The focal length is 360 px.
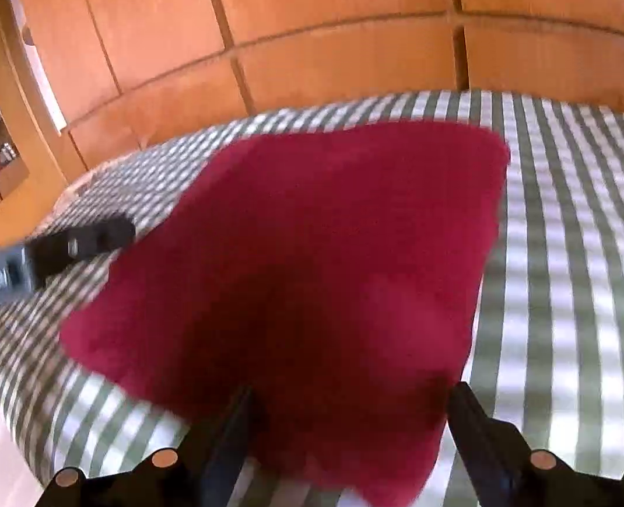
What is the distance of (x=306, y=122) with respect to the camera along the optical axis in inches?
20.25

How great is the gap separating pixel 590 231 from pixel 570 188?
0.06 metres

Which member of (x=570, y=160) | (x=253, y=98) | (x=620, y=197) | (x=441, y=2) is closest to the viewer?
(x=620, y=197)

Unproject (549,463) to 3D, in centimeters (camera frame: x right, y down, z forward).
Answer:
(5.5, 4.7, 6.0)

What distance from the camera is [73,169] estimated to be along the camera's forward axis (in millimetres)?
1079

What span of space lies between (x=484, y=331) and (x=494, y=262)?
54 millimetres

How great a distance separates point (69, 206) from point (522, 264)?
0.79 meters

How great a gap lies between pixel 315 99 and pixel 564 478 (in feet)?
2.10

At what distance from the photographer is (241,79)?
24.96 inches

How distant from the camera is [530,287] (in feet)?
0.60

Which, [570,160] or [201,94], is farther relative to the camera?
[201,94]

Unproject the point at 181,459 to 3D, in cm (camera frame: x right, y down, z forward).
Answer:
(-3.3, 4.8, 7.4)

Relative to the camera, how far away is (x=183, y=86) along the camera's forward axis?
69.0 centimetres

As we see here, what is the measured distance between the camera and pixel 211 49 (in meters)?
0.61

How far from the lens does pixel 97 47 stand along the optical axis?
0.69 meters

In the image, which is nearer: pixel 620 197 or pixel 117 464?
pixel 117 464

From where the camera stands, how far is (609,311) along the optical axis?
0.15 metres

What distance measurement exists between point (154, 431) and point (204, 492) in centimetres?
13.5

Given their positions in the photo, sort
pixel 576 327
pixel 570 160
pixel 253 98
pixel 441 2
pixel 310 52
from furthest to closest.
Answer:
1. pixel 253 98
2. pixel 310 52
3. pixel 441 2
4. pixel 570 160
5. pixel 576 327

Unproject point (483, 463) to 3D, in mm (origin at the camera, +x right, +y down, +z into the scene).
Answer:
(43, 52, 73)

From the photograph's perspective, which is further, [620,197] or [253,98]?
[253,98]

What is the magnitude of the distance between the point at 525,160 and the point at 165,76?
728mm

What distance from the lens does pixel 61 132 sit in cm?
97.1
